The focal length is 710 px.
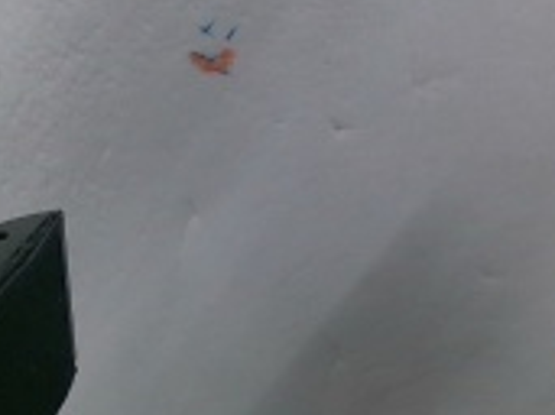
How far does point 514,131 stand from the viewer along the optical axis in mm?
136

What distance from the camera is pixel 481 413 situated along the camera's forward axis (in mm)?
149

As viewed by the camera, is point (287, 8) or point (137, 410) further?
point (137, 410)

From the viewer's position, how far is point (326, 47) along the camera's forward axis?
0.14 m

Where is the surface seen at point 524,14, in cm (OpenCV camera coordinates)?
(4.5, -3.6, 13.2)

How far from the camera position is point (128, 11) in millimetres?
141

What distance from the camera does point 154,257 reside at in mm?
151

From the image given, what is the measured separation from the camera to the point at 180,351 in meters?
0.15

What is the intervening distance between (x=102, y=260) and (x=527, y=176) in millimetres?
90

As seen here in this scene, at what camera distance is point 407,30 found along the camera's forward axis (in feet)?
0.44

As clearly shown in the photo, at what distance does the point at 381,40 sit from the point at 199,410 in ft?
0.29

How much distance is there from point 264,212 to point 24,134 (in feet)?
0.18

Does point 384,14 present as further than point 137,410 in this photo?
No

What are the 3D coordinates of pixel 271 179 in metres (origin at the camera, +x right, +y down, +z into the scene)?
(-0.001, -0.006, 0.144)

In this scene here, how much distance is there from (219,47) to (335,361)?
7.0 cm

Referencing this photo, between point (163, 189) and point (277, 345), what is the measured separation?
0.04 meters

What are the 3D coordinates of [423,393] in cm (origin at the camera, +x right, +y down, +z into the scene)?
(3.1, 4.0, 14.9)

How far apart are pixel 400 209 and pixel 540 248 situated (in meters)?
0.03

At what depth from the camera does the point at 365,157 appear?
0.14m

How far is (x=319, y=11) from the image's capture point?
13.6cm
